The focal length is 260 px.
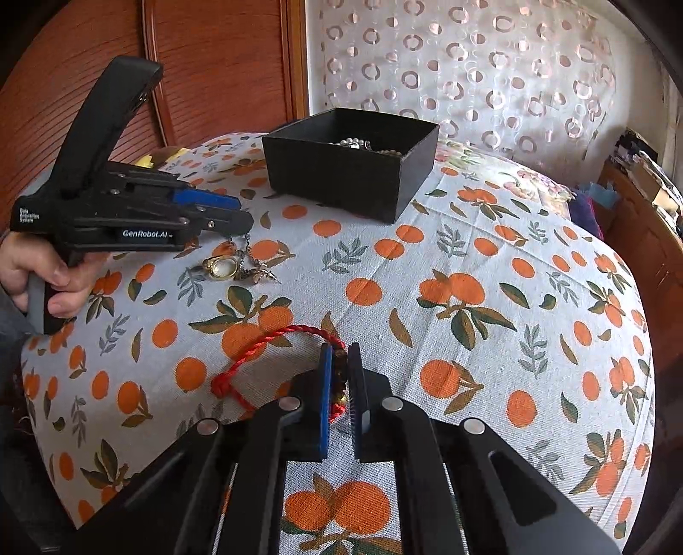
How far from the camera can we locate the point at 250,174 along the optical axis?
26.7cm

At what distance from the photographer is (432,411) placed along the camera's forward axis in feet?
0.360

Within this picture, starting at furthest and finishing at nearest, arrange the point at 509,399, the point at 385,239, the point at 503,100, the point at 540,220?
the point at 503,100, the point at 540,220, the point at 385,239, the point at 509,399

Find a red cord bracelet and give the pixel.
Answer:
(265, 342)

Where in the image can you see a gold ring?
[220,268]

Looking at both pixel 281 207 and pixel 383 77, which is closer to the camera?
pixel 281 207

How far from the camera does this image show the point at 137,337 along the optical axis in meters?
0.135

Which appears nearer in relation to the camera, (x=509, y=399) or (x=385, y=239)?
(x=509, y=399)

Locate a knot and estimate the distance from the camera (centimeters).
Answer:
[222,387], 11.8 centimeters

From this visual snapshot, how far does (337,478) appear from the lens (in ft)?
0.301

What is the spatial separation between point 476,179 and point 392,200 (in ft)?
0.494

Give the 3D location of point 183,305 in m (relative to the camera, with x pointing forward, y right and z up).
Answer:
(0.152, -0.104, -0.011)

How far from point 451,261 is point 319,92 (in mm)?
2359

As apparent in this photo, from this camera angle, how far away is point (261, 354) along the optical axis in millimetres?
131

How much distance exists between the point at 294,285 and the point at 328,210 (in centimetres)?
8.3

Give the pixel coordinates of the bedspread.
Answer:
(470, 342)

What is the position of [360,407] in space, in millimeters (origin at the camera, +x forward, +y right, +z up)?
(77, 7, -38)

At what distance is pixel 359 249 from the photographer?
0.592ft

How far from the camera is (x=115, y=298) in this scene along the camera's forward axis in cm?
15.7

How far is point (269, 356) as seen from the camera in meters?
0.131

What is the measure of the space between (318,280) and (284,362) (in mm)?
57
